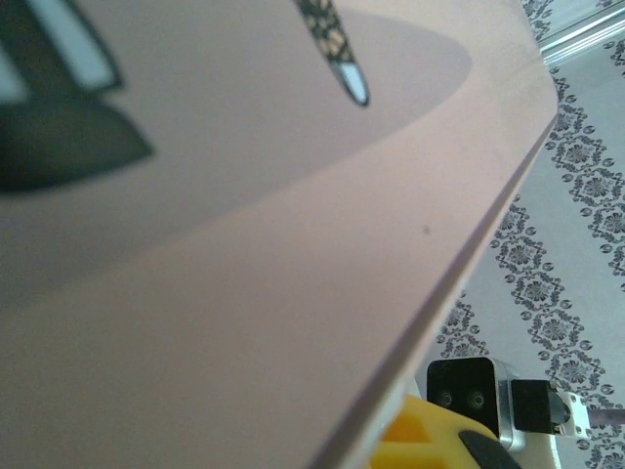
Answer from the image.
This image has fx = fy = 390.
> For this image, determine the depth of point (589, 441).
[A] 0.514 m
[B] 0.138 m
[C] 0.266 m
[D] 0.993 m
A
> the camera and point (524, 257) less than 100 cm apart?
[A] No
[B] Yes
B
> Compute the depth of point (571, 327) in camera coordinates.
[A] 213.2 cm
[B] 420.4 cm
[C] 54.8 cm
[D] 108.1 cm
C
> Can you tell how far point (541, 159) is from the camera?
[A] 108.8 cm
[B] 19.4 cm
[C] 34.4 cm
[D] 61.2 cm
D
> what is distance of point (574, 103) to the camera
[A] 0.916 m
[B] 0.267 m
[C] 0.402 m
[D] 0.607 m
D
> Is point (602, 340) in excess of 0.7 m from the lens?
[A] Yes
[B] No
B
